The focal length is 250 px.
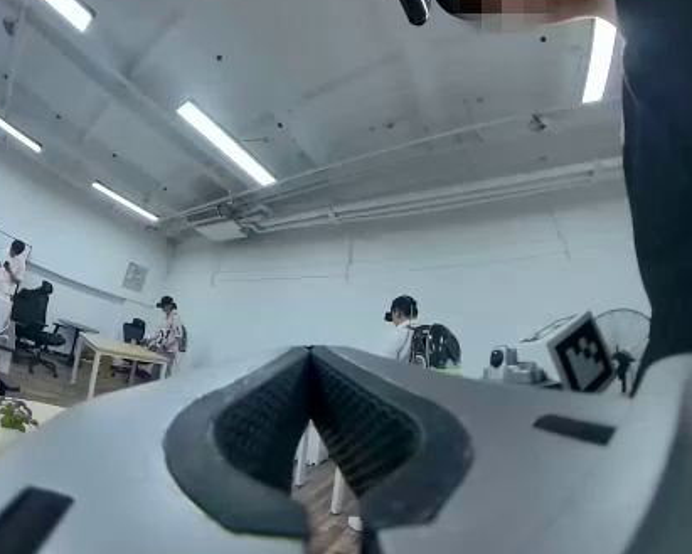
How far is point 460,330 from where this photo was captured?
2.832m

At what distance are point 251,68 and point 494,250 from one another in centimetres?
342.0

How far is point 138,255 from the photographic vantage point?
434.4 cm

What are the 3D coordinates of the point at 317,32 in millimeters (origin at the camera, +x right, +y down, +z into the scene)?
(-185, -2238, 1668)

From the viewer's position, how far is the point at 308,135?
2941 mm

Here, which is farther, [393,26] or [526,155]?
[526,155]

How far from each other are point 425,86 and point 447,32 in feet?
2.124

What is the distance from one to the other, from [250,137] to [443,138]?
100.54 inches

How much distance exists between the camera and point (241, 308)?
3907mm

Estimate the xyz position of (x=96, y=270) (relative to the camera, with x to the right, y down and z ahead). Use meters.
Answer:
(-4.651, 0.135, 3.512)

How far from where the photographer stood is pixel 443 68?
203.9cm

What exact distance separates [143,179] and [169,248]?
1998 mm

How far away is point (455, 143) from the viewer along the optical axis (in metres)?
2.667

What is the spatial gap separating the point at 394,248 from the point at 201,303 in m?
3.510

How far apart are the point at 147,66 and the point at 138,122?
0.920 m

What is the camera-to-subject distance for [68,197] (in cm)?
283.4

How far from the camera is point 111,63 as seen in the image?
1470 millimetres

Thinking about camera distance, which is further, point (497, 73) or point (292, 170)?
point (292, 170)

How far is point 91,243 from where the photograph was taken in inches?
133.08

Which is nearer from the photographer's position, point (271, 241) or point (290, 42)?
point (290, 42)

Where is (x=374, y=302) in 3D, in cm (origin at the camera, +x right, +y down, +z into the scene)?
(35.5, 31.6, 323.2)
